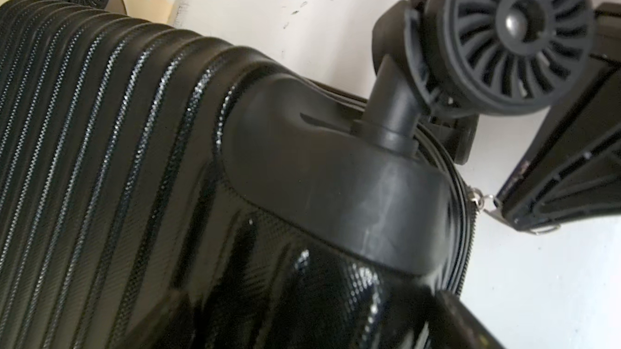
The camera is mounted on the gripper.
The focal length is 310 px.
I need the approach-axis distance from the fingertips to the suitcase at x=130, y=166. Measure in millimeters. Approximately 42 mm.
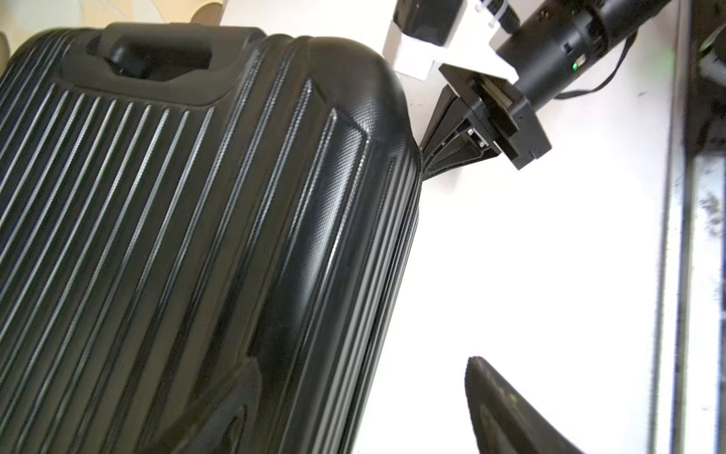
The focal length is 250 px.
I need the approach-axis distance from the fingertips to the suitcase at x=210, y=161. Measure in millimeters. Approximately 86 mm.
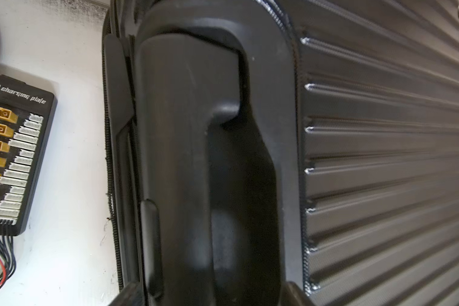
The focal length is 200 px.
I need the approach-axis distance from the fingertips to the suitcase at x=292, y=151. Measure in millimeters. Approximately 32 mm.
